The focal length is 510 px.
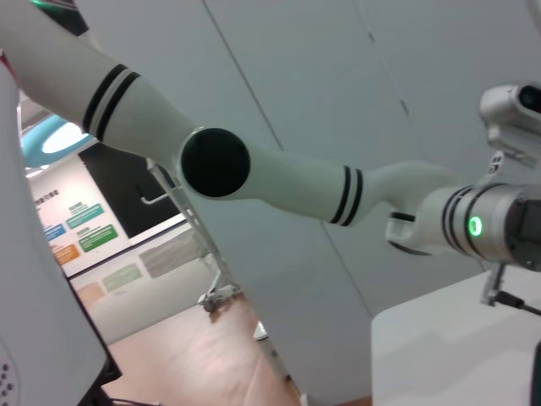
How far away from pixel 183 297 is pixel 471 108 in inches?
106.06

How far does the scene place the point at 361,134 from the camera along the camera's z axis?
136.0cm

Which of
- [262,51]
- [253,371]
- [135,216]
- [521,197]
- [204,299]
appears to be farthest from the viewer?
[135,216]

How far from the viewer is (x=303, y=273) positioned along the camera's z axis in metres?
1.55

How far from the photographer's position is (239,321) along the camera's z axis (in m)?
2.81

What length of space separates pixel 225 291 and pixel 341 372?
1.55m

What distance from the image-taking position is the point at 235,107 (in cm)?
140.9

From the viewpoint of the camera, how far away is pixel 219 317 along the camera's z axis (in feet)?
9.91

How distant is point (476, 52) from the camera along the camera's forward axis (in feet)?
4.05

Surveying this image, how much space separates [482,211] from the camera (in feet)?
1.29

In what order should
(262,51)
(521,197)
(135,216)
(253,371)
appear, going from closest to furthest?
(521,197)
(262,51)
(253,371)
(135,216)

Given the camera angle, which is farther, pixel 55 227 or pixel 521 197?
pixel 55 227

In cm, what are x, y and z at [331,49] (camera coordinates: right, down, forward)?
(14.2, -39.7, 131.1)

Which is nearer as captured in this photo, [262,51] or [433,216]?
[433,216]

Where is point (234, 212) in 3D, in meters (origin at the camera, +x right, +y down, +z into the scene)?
(-0.123, 0.023, 1.521)

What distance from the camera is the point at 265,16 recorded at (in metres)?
1.32

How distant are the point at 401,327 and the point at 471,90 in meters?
0.81

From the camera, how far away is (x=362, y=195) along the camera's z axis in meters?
0.47

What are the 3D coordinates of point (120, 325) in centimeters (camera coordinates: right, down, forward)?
(-109.7, 84.8, 363.3)

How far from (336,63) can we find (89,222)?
3683 millimetres

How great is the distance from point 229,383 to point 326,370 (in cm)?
68.3

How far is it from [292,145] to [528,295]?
89.6 centimetres

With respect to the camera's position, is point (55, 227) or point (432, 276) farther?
point (55, 227)
